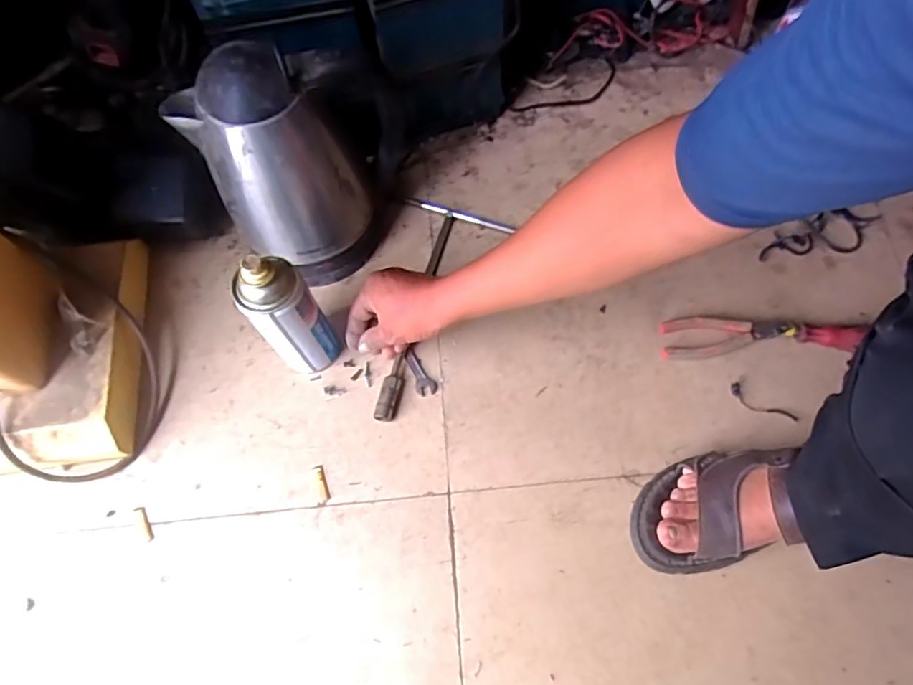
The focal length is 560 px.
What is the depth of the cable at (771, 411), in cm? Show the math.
Edges: (731, 382), (797, 421)
True span ≈ 9.0 cm
Span in pixels = sqrt((797 - 731)^2 + (421 - 382)^2) = 77 px
Distance from the camera = focal length * true span / span in pixels = 560 * 9.0 / 77 = 65.5 cm
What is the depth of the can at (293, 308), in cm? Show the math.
Edges: (241, 260), (334, 364)
True span ≈ 14.4 cm
Span in pixels = sqrt((334 - 241)^2 + (364 - 260)^2) = 140 px
Distance from the camera = focal length * true span / span in pixels = 560 * 14.4 / 140 = 57.6 cm
